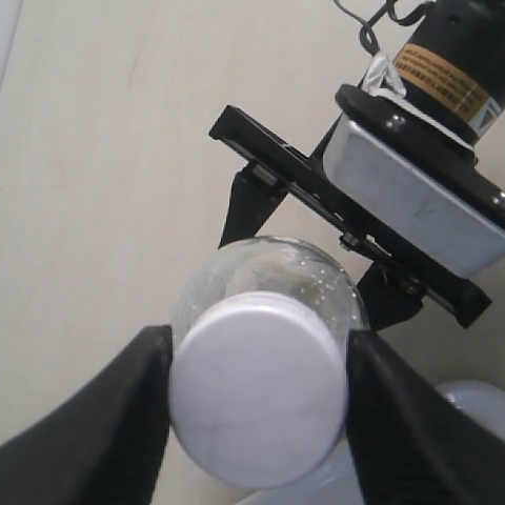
Along the viewing direction, how far away is the bottle at x=264, y=320?
Answer: 10.4 centimeters
Could you tell me how long the label at x=421, y=67 is in the real world?
Answer: 5.2 centimeters
Measure the bottle at x=264, y=320 to the label at x=421, y=67, straight line.
Answer: 16.8 centimeters
